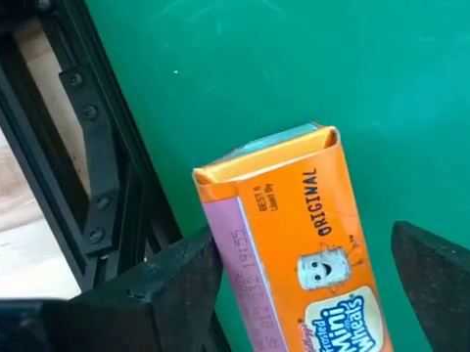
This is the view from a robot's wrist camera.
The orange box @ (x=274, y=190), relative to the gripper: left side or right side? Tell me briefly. My answer: left.
